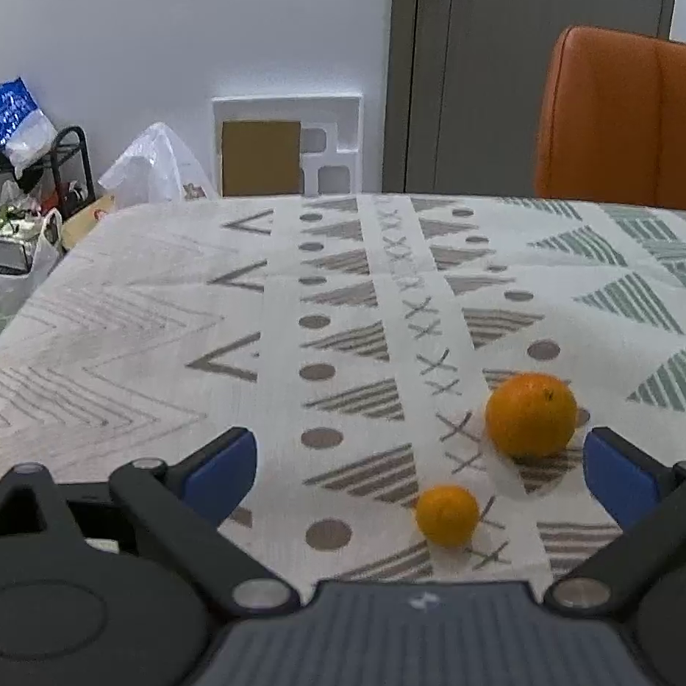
### With the camera held level facing north, which way from centre lies the small orange seen at <532, 412>, east or west?
East

### To group a napkin with the rack seen at <70, 140>, which side of the photo, right or left, should it be placed on?
Left

